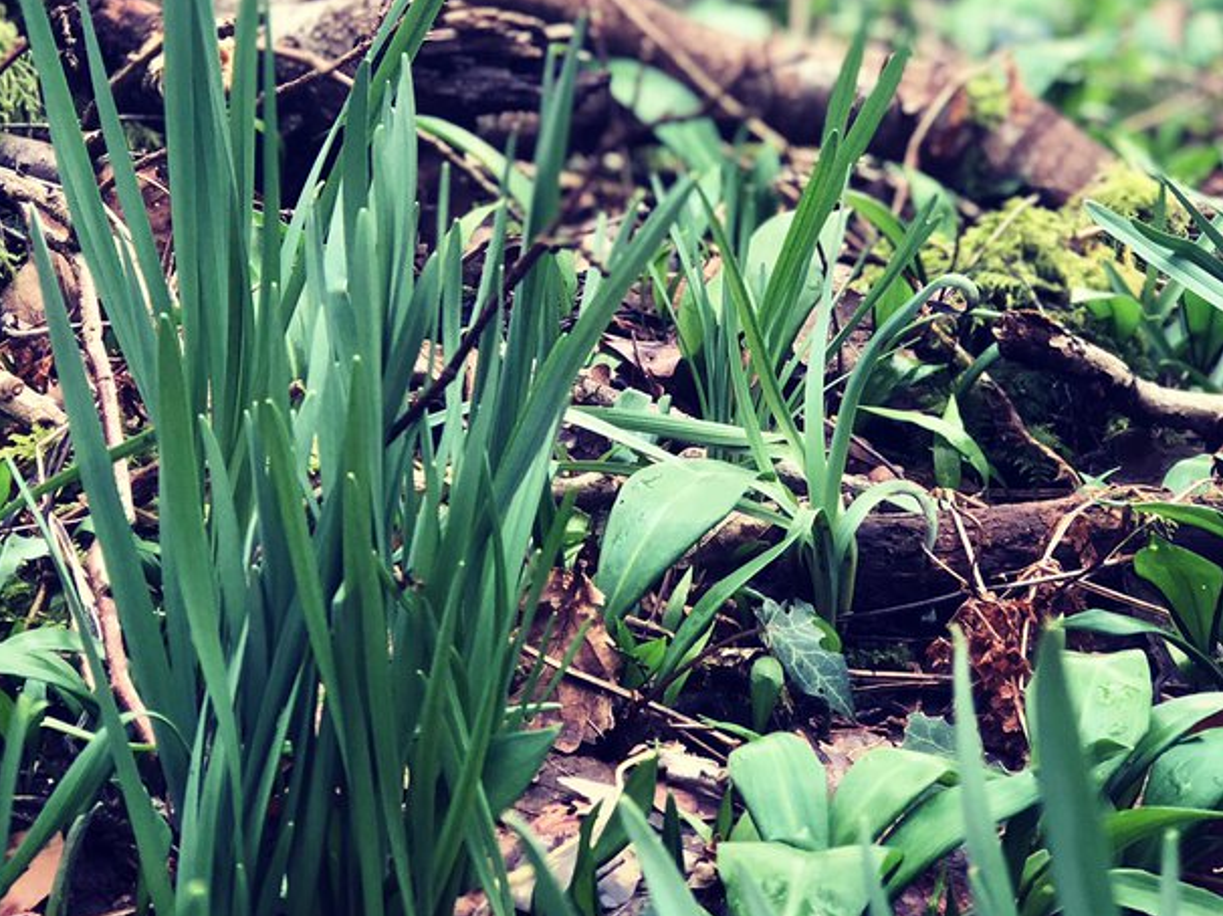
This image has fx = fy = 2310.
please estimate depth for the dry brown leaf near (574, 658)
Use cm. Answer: 64.2 cm.
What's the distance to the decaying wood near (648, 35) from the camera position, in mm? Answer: 909 mm.
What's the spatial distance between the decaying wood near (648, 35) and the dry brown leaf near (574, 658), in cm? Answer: 32.7 cm.
